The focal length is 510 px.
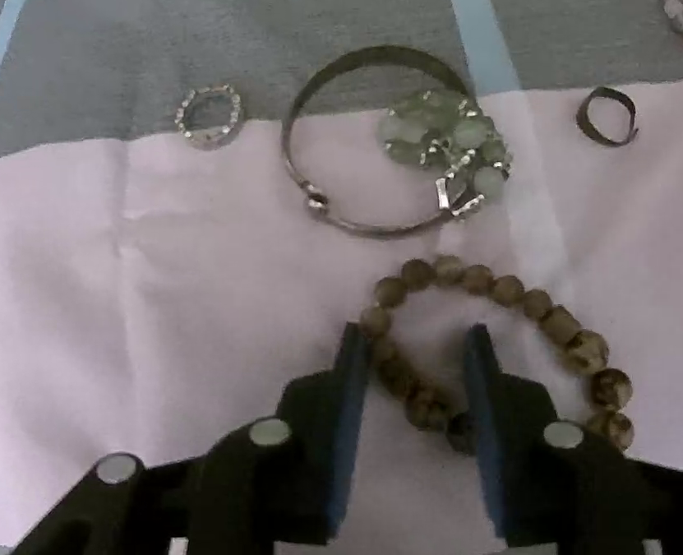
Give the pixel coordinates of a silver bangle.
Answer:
(330, 199)

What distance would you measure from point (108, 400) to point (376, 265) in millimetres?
84

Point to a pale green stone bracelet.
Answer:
(445, 150)

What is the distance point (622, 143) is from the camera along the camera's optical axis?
0.435ft

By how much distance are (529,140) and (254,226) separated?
0.272 feet

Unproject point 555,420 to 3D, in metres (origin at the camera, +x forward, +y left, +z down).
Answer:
(0.084, -0.038, 0.027)

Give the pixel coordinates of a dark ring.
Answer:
[607, 113]

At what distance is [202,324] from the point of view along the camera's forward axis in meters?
0.132

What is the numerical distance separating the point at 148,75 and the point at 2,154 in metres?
0.066

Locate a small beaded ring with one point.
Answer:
[208,113]

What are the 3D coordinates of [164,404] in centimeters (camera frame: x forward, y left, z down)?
(12.7, 4.7, 3.5)

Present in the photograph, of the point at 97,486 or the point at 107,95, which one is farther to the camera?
the point at 107,95

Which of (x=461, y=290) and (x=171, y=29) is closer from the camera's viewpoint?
(x=461, y=290)

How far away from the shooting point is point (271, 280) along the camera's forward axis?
13.3cm

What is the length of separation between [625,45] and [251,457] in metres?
0.169

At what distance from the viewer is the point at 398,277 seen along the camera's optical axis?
0.130 m

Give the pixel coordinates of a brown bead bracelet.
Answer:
[543,314]

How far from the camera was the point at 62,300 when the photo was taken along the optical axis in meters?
0.137

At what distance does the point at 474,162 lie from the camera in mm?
135

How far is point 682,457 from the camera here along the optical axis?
10.8 centimetres

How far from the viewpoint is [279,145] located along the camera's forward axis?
14.4 centimetres

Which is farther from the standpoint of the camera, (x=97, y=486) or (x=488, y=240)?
(x=488, y=240)
